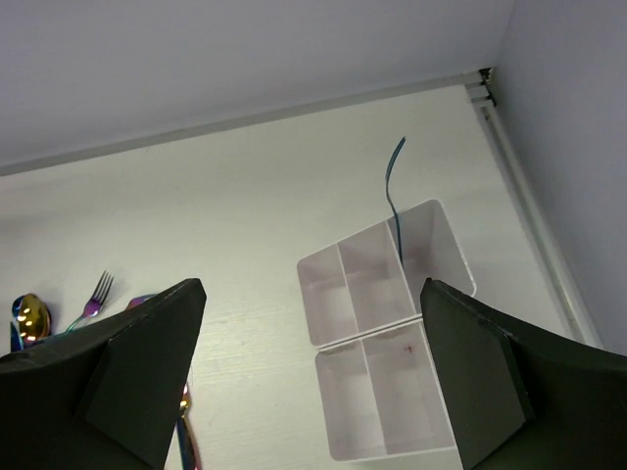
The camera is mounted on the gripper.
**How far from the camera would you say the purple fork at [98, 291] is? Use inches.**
19.7

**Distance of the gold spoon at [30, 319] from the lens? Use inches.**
18.6

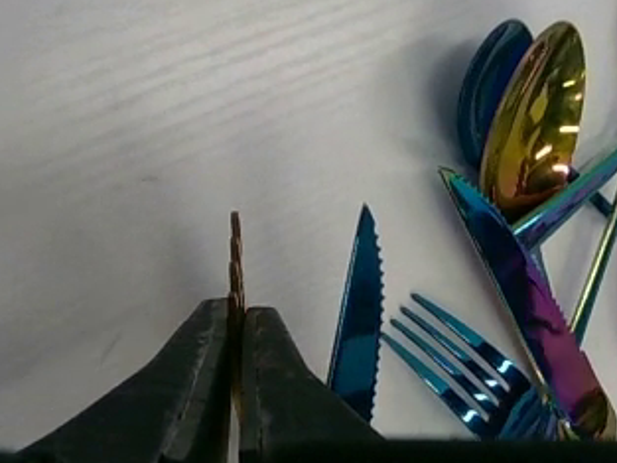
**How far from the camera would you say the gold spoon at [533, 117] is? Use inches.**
8.2

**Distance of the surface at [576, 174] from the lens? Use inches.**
9.8

